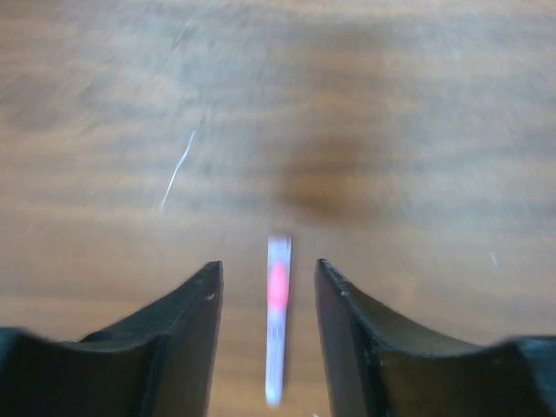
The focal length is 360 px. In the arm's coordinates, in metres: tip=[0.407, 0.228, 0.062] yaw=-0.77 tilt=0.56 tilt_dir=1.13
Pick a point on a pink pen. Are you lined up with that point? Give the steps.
Pink pen: pixel (280, 244)
Where the gripper would land: (286, 227)
Offset right in the picture: about -0.003 m
Offset up in the picture: about -0.008 m
Picture right, in the arm's axes = (cos(yaw), sin(yaw)) = (cos(-0.77), sin(-0.77)) = (0.718, -0.696)
Picture up, in the arm's axes = (-sin(yaw), cos(yaw)) = (0.696, 0.718)
Move = offset right * picture right + offset up * picture up = -0.003 * (0.718, -0.696) + (-0.008) * (0.696, 0.718) = (-0.008, -0.004) m
New position = tip + move = (0.407, 0.228) + (-0.008, -0.004) = (0.399, 0.224) m
Distance to move = sqrt((-0.008)^2 + (-0.004)^2) = 0.009 m
Lined up (within 0.02 m)? 0.009 < 0.02, so yes
